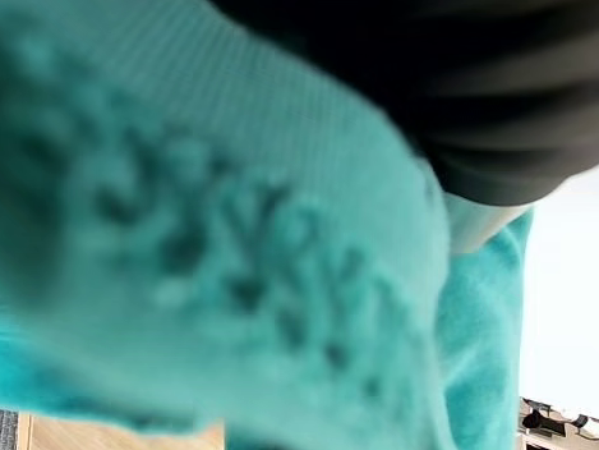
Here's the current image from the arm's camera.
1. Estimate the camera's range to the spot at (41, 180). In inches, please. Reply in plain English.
Along the camera's viewing axis, the spot at (41, 180) is 2.1 in out.
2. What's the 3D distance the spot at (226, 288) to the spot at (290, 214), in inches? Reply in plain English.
The spot at (290, 214) lies at a distance from the spot at (226, 288) of about 0.6 in.
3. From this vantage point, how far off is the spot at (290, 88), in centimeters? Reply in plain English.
In camera coordinates, the spot at (290, 88) has a depth of 6.5 cm.
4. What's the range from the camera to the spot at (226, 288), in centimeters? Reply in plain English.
Seen from the camera, the spot at (226, 288) lies at a depth of 6.0 cm.
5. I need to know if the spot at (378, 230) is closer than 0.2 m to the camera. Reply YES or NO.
YES
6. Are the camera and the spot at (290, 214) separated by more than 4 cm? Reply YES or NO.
YES
